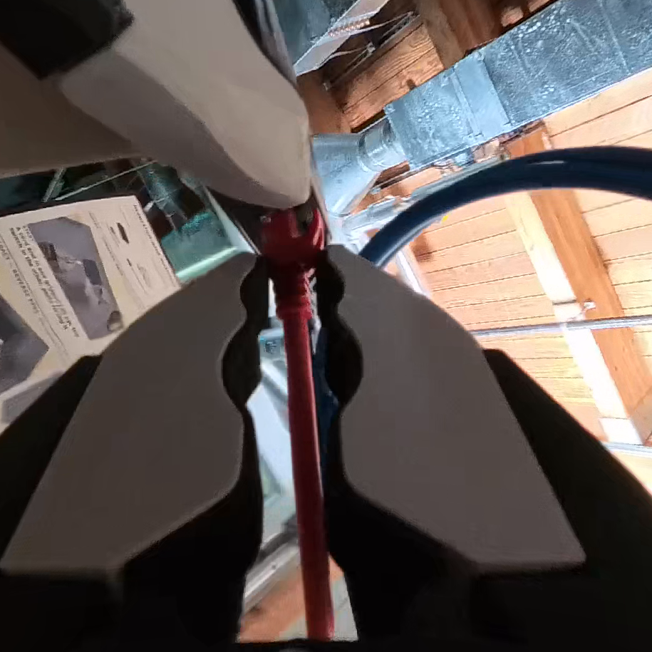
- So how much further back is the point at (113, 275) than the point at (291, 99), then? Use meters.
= 0.496
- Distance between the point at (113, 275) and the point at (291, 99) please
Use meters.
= 0.543
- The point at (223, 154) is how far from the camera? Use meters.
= 0.086
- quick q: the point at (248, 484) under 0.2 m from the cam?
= yes
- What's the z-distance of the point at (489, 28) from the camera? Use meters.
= 2.477
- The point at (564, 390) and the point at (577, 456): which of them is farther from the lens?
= point at (564, 390)
